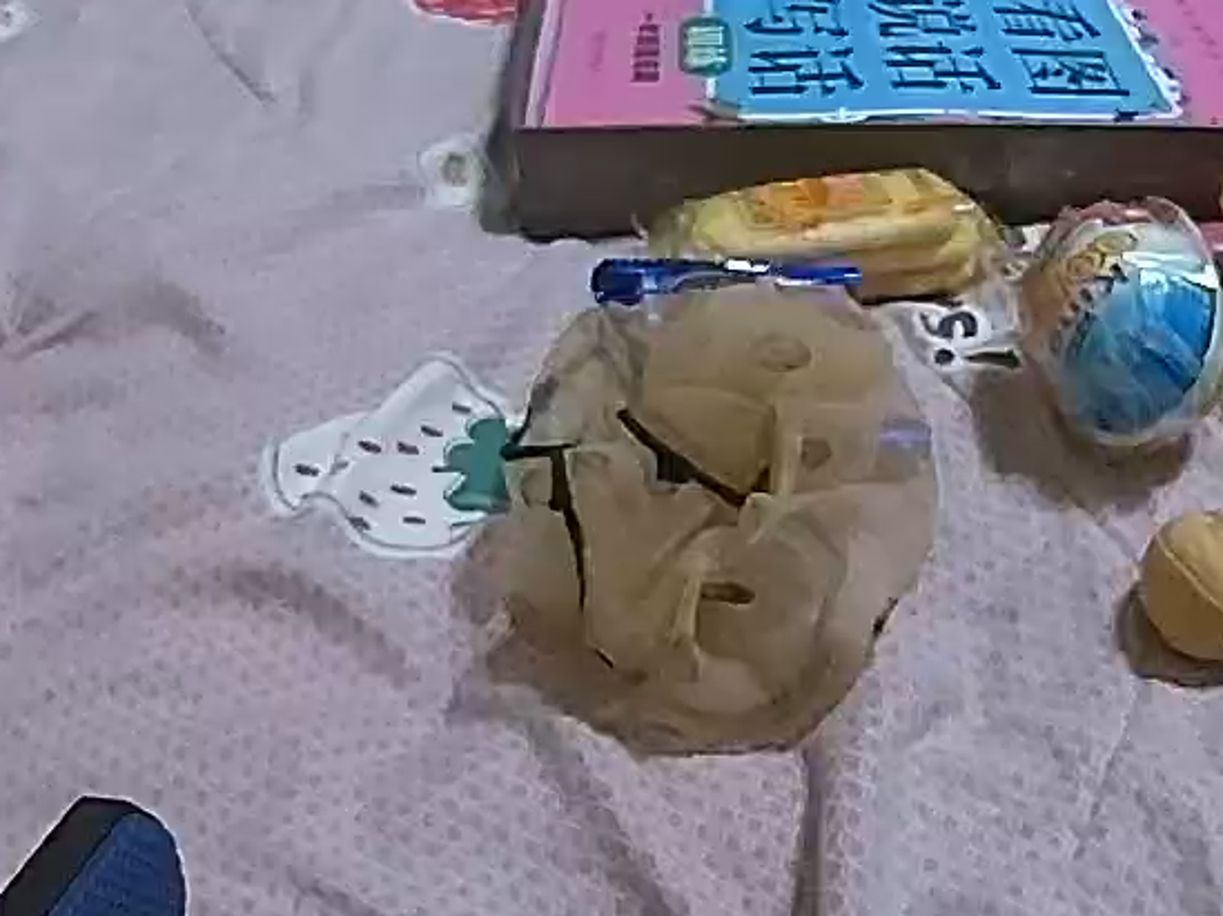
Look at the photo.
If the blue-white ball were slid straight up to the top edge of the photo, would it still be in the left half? no
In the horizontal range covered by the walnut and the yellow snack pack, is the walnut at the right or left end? right
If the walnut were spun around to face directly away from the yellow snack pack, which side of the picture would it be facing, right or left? right
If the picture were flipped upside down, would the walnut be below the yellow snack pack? no
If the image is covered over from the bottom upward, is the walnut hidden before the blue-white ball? yes
